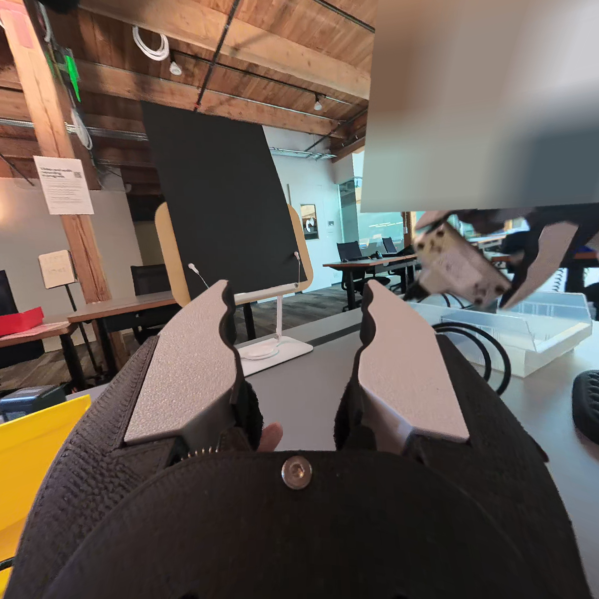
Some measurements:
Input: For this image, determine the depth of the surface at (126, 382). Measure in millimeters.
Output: It's about 72 millimeters away.
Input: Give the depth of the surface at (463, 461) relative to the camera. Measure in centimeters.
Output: Somewhere near 5.4 centimeters.
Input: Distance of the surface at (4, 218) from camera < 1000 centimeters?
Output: Yes
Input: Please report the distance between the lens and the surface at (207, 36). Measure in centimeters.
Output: Roughly 257.8 centimeters.
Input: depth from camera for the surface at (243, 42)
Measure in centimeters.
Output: 276.9 centimeters.
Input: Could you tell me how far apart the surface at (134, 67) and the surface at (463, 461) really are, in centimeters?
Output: Around 480.6 centimeters, point to point.
